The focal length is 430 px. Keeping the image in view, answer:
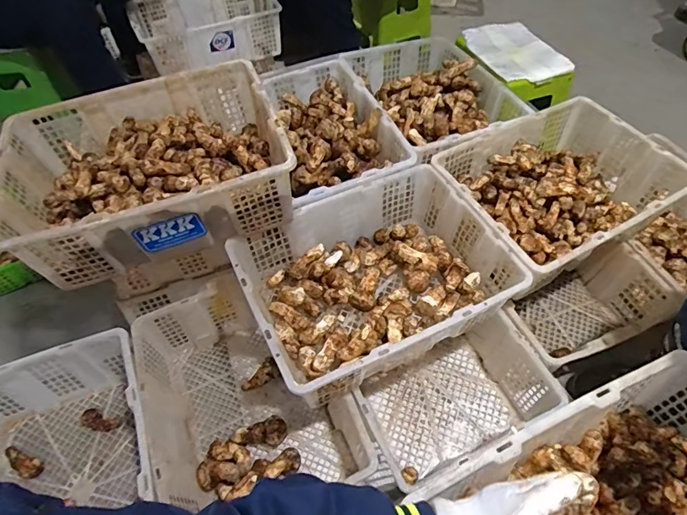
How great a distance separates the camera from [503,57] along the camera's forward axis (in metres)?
1.330

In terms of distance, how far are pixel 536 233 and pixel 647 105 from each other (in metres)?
1.143

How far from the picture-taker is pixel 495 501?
0.391 meters

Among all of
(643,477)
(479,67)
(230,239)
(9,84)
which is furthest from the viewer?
(9,84)

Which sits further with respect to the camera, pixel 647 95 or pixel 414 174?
pixel 647 95

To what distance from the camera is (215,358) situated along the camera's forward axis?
105.1cm

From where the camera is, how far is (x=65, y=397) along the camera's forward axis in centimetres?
100.4

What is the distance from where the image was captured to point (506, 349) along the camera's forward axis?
2.996 ft

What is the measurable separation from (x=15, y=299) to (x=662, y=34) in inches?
108.36

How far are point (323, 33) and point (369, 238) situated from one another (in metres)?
1.062

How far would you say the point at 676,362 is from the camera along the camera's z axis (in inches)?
24.24

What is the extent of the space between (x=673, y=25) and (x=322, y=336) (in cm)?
239.8

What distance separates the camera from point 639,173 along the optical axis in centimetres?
104.7

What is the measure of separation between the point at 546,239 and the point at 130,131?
902 millimetres

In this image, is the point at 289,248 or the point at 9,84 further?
the point at 9,84

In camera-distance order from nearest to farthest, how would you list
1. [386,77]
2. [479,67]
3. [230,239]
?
[230,239], [479,67], [386,77]

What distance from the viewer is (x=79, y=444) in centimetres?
95.7

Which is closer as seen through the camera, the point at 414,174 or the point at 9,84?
the point at 414,174

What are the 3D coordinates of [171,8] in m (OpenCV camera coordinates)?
(-0.658, -0.954, 1.670)

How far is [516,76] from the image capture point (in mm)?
1242

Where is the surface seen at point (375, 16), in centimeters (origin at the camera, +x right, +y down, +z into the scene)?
(13.5, -102.3, 182.9)

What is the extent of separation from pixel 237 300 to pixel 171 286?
0.154 metres

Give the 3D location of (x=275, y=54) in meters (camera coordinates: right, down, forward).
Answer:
(-0.258, -0.780, 1.665)
